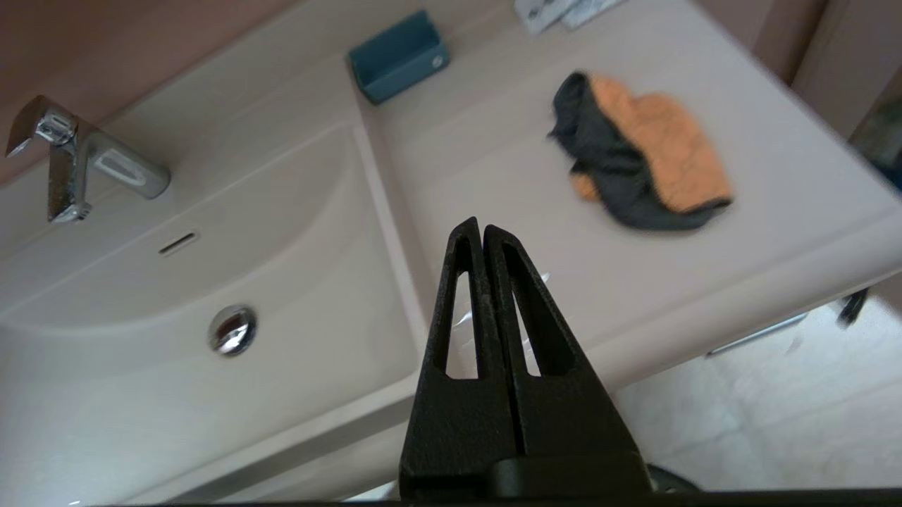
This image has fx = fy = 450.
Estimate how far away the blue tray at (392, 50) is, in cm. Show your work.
Real span ≈ 7.7 cm
Edges: (382, 32), (412, 85)
Span in the image = sqrt((412 - 382)^2 + (85 - 32)^2) = 61 px
Distance = focal length * real span / span in the image = 450 * 7.7 / 61 = 56.8 cm
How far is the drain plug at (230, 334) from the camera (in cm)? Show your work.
Real span ≈ 6.8 cm
Edges: (224, 354), (240, 305)
Span in the image = sqrt((240 - 224)^2 + (354 - 305)^2) = 52 px
Distance = focal length * real span / span in the image = 450 * 6.8 / 52 = 58.8 cm
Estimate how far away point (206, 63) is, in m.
0.541
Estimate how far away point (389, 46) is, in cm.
58.0
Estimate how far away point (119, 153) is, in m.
0.537
